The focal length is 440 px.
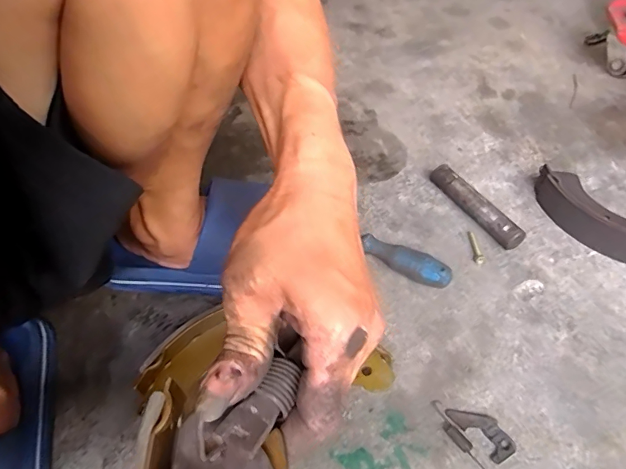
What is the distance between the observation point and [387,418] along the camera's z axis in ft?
1.199

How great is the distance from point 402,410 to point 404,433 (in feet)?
0.059

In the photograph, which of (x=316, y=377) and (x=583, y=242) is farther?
(x=583, y=242)

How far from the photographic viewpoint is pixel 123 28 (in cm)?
17.3

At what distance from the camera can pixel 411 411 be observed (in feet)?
1.205

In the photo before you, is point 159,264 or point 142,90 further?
point 159,264

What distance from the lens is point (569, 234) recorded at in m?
0.455

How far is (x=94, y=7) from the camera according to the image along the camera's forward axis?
0.543 ft

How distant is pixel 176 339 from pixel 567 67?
2.170 ft

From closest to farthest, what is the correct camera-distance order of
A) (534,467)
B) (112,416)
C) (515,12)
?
(534,467), (112,416), (515,12)

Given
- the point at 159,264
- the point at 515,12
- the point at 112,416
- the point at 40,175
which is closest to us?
the point at 40,175

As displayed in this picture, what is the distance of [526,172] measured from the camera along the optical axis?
1.715 ft

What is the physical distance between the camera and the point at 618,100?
58.9cm

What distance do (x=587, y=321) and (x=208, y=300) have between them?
363 millimetres

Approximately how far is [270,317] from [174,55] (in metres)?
0.125

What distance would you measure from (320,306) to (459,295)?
0.281 m

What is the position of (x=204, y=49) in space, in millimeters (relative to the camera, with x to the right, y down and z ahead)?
(-55, -94, 221)

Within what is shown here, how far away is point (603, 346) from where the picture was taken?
38.1 centimetres

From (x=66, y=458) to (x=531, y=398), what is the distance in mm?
389

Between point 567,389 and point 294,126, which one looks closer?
point 294,126

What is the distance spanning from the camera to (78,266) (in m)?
0.252

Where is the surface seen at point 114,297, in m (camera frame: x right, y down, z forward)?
(-0.208, 0.066, 0.468)

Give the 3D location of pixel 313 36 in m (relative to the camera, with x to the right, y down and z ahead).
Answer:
(0.001, -0.125, 0.271)
